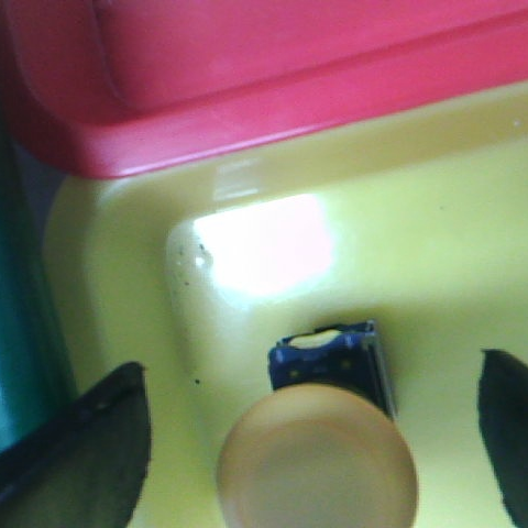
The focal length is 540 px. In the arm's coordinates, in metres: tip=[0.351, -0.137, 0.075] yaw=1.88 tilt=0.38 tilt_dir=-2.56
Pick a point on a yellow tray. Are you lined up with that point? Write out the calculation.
Yellow tray: pixel (490, 219)
Going straight down, the gripper lands at: (322, 400)
Gap right in the picture ≈ 0.048 m
Gap up in the picture ≈ 0.041 m
Picture right, in the arm's axes = (cos(yaw), sin(yaw)) = (cos(1.88), sin(1.88)) = (-0.304, 0.953)
Picture up, in the arm's axes = (-sin(yaw), cos(yaw)) = (-0.953, -0.304)
Move = gap right * picture right + gap up * picture up = 0.048 * (-0.304, 0.953) + 0.041 * (-0.953, -0.304) = (-0.054, 0.033) m
Goal = tip + move = (0.351, -0.137) + (-0.054, 0.033) = (0.297, -0.104) m
Length of the move = sqrt((-0.054)^2 + 0.033^2) = 0.063 m
Lined up (within 0.02 m)? 0.063 >= 0.02, so no
